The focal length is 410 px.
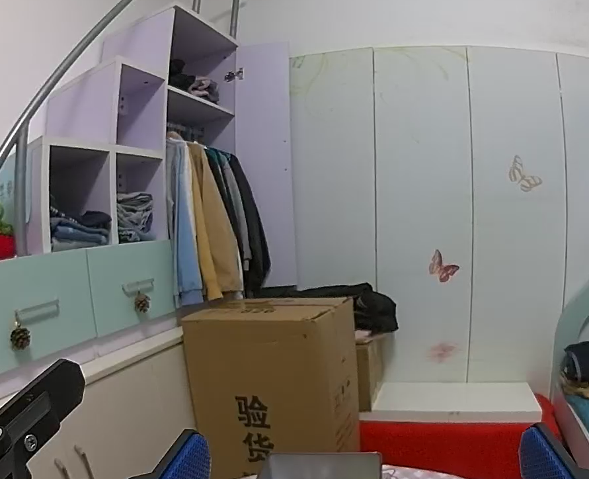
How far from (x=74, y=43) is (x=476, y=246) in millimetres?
1867

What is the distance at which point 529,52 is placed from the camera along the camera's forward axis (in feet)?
4.756

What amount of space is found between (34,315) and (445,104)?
1.628 metres

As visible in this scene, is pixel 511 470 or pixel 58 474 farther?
pixel 511 470

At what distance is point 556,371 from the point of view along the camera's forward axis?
54.42 inches

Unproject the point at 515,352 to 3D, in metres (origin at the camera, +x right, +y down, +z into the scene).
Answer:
(0.921, 0.450, 1.484)

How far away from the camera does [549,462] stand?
0.073 m

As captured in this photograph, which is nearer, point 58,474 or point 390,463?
point 58,474

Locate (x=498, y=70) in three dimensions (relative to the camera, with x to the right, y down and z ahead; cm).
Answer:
(82.3, -77.3, 150.2)

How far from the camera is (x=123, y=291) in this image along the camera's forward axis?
1123 millimetres

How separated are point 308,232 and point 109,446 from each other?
47.50 inches

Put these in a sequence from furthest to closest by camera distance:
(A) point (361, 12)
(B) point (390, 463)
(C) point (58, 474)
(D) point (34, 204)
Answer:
1. (A) point (361, 12)
2. (B) point (390, 463)
3. (D) point (34, 204)
4. (C) point (58, 474)

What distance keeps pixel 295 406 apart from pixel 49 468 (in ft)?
2.199

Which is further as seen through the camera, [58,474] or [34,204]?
[34,204]

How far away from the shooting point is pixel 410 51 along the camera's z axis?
1.640m

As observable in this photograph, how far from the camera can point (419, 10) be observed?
1627 millimetres

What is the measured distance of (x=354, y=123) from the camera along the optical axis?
1728mm

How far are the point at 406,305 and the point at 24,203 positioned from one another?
1.449 m

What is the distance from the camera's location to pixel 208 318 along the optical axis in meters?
1.134

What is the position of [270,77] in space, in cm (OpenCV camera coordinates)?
(-12.8, -74.3, 177.3)

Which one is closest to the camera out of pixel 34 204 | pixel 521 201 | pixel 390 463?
pixel 34 204

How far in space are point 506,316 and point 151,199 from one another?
1.442 m

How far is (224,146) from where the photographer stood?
1829mm
